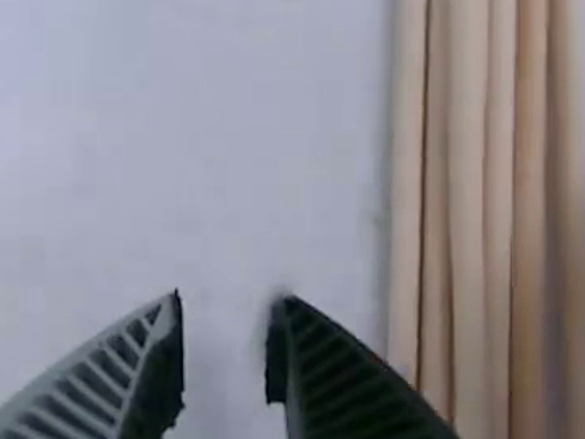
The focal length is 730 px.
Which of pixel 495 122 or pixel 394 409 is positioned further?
pixel 495 122

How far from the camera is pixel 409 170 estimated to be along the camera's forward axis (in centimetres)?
15.2

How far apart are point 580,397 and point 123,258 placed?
9.5 centimetres

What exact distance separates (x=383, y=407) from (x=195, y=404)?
2.46 inches

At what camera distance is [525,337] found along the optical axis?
150mm

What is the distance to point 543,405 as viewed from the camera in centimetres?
15.1

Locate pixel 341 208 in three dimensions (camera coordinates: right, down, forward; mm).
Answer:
(10, -2, 153)

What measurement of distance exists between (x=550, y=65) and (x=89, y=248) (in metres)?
0.10

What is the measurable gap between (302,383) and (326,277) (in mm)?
47

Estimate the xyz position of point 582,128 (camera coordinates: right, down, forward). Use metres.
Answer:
(0.058, -0.018, 0.153)

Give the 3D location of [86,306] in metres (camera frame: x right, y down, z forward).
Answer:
(-0.044, 0.019, 0.154)

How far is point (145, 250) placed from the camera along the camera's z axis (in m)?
0.15

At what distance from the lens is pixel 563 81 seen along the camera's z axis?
0.15m

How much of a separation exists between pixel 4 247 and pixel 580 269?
4.68 inches

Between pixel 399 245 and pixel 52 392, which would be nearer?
pixel 52 392

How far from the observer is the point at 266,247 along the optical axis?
15.4 cm

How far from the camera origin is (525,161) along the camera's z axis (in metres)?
0.15

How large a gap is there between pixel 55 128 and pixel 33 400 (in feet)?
0.24

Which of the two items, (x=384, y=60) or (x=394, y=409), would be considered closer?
(x=394, y=409)

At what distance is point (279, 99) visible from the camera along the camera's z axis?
154 mm

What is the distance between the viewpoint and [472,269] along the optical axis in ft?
0.49
